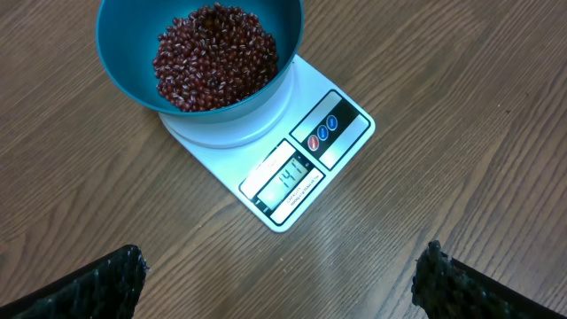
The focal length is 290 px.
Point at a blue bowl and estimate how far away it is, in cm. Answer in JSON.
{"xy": [133, 20], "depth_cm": 25.9}
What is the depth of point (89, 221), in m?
0.291
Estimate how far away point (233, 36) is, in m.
0.276
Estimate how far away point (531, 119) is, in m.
0.307
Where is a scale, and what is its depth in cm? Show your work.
Location: (276, 153)
Edges: (218, 178), (317, 70)
Apparent size = sqrt((317 - 218)**2 + (178 - 70)**2) = 147 px
Real size ~ 15.0 cm
Distance from the camera = focal length * real size / apparent size = 290 * 15.0 / 147 = 29.6 cm
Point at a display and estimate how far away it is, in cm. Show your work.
Location: (292, 172)
Edges: (264, 203), (300, 163)
Apparent size = sqrt((300 - 264)**2 + (203 - 163)**2) = 54 px
Real size ~ 5.2 cm
Distance from the camera = focal length * real size / apparent size = 290 * 5.2 / 54 = 27.9 cm
